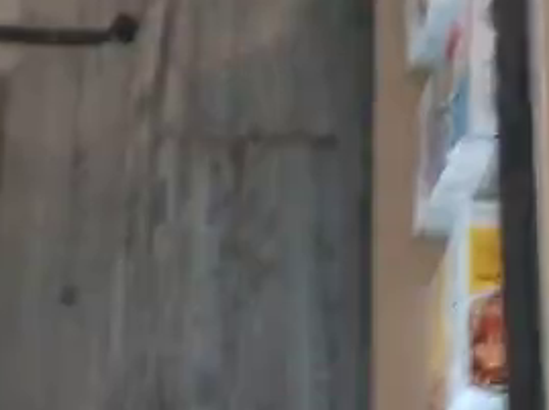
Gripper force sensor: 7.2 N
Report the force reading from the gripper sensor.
The gripper force sensor reads 7.2 N.
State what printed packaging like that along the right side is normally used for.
It is normally used to hold and protect a product while showing what it is.
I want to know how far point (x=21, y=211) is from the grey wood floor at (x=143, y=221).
116 millimeters.
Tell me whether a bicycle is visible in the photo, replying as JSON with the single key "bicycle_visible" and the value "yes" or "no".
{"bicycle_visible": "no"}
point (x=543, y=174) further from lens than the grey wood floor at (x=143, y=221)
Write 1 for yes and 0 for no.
0
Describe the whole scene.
A blurry, grey, wood-look surface fills most of the view, with a dark rod-like shape at the upper left. On the right is a tan strip, next to some light-coloured packages, one with yellow and orange-red on it. A dark bar runs up and down in front of the packages near the right edge.
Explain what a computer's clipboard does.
It temporarily holds copied or cut data so that it can be pasted elsewhere.
